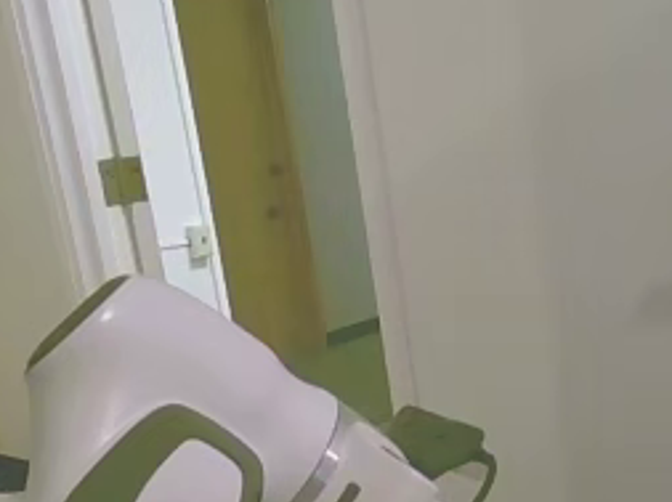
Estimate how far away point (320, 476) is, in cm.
52.0
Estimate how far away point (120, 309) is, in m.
0.481
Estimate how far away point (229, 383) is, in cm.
49.7
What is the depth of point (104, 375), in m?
0.469
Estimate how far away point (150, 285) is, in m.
0.495
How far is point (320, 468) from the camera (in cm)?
52.0
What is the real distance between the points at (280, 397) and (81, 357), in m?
0.096
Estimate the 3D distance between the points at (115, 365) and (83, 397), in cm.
2.0
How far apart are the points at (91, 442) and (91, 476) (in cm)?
1.9
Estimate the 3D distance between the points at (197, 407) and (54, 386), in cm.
6.3
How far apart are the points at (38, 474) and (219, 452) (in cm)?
7.9
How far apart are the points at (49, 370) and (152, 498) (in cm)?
8.2
